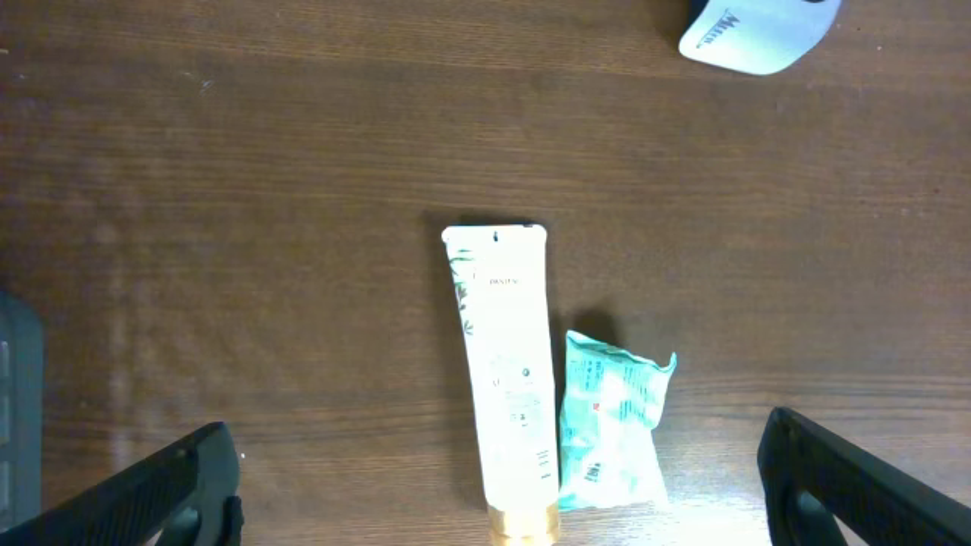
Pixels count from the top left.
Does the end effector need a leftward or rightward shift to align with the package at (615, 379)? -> right
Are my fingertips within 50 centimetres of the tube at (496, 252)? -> yes
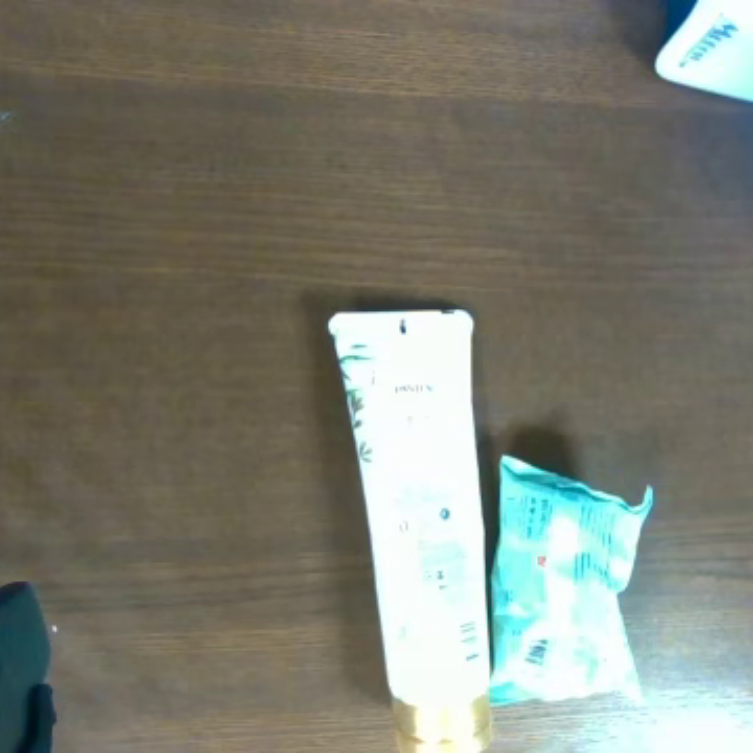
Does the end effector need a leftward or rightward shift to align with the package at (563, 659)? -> right
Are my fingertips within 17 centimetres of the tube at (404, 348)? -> no
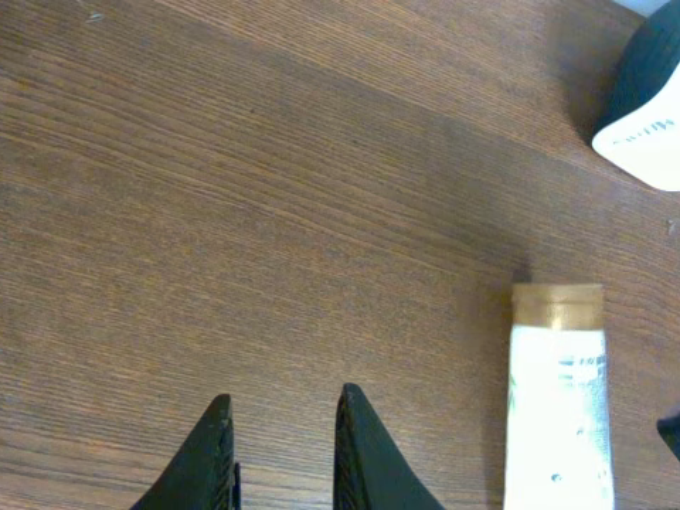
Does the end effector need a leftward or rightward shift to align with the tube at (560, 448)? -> right
